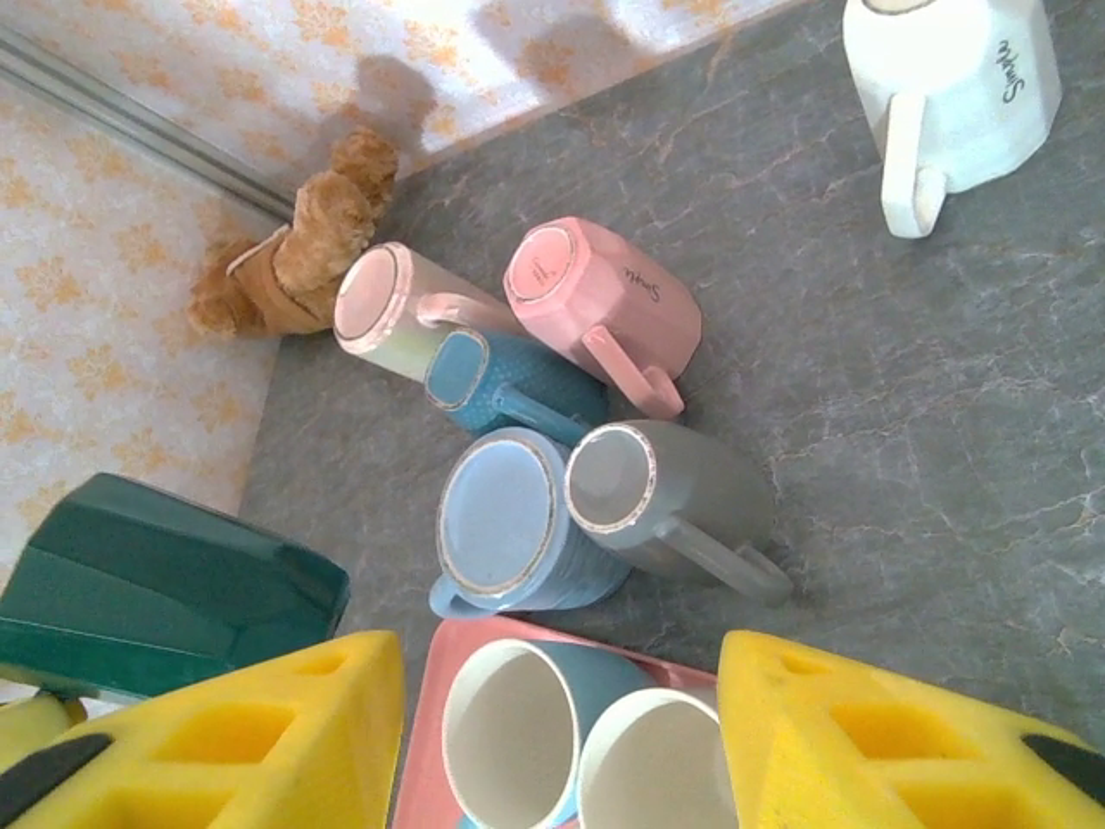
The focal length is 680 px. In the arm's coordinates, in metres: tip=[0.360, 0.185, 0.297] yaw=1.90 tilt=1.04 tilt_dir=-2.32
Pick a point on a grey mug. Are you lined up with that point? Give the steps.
Grey mug: at (665, 503)
Spot straight below the gripper: (962, 686)
Error right in the picture ≈ -0.085 m
Error up in the picture ≈ 0.077 m
Picture right, in the arm's axes = (cos(yaw), sin(yaw)) = (cos(1.90), sin(1.90)) = (-0.323, 0.946)
Picture up, in the arm's axes = (-sin(yaw), cos(yaw)) = (-0.946, -0.323)
Move = error right × picture right + error up × picture up = -0.085 × (-0.323, 0.946) + 0.077 × (-0.946, -0.323) = (-0.045, -0.105) m
New position = tip + move = (0.360, 0.185) + (-0.045, -0.105) = (0.315, 0.080) m
Length of the move = √((-0.045)² + (-0.105)²) = 0.114 m
Lined up (within 0.02 m)? 0.114 ≥ 0.02, so no
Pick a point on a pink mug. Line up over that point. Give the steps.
Pink mug: at (596, 297)
Spot straight below the gripper: (962, 686)
Error right in the picture ≈ -0.117 m
Error up in the picture ≈ 0.195 m
Picture right, in the arm's axes = (cos(yaw), sin(yaw)) = (cos(1.90), sin(1.90)) = (-0.323, 0.946)
Picture up, in the arm's axes = (-sin(yaw), cos(yaw)) = (-0.946, -0.323)
Move = error right × picture right + error up × picture up = -0.117 × (-0.323, 0.946) + 0.195 × (-0.946, -0.323) = (-0.147, -0.174) m
New position = tip + move = (0.360, 0.185) + (-0.147, -0.174) = (0.213, 0.011) m
Length of the move = √((-0.147)² + (-0.174)²) = 0.228 m
Lined up before the move (within 0.02 m)? 0.228 ≥ 0.02, so no
